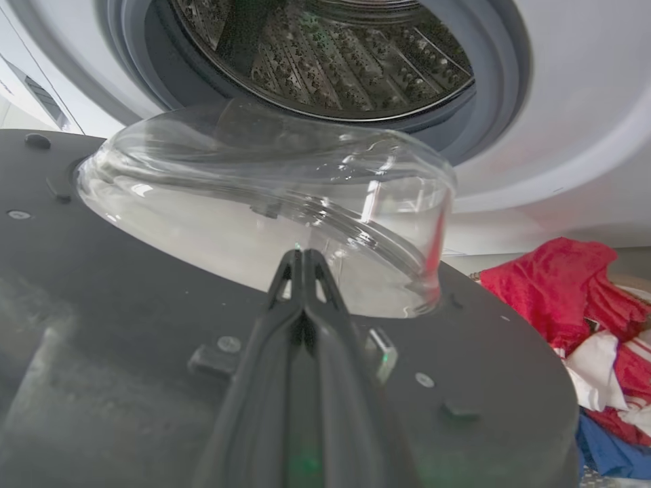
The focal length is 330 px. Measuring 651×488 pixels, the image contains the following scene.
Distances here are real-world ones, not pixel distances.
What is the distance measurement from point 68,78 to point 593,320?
629 mm

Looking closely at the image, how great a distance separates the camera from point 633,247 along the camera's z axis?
0.429 metres

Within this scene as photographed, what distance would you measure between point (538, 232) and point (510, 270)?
2.33 inches

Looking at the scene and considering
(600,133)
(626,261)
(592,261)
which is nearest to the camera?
(600,133)

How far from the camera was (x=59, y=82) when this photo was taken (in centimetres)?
31.7

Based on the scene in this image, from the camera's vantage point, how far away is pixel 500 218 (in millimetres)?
424

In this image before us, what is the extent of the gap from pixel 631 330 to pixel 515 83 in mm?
343

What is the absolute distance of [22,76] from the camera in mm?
330

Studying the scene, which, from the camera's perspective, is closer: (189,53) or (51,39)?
(51,39)

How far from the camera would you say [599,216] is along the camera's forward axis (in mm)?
363

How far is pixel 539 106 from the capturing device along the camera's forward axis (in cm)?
24.9

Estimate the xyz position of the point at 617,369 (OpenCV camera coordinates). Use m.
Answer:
(0.324, 0.140, 0.387)

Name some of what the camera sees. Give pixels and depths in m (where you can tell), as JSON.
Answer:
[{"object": "drum", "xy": [333, 61], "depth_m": 0.601}, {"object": "glass bowl", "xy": [273, 196]}]

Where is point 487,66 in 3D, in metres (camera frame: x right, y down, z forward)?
(0.104, -0.115, 0.222)

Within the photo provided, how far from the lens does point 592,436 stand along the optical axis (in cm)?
40.9

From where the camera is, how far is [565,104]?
24.0 cm

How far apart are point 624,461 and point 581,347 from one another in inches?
5.03

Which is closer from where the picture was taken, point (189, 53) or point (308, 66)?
point (189, 53)
